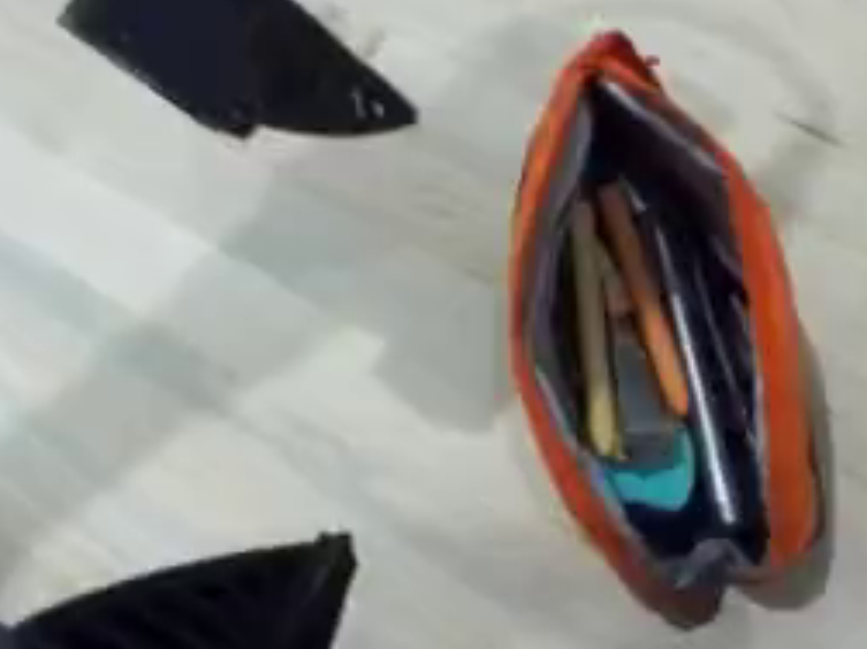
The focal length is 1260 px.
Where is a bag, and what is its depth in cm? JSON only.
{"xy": [654, 302], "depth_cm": 49.1}
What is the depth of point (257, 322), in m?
0.56
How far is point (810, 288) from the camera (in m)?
0.53
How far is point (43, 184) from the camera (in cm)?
61.1
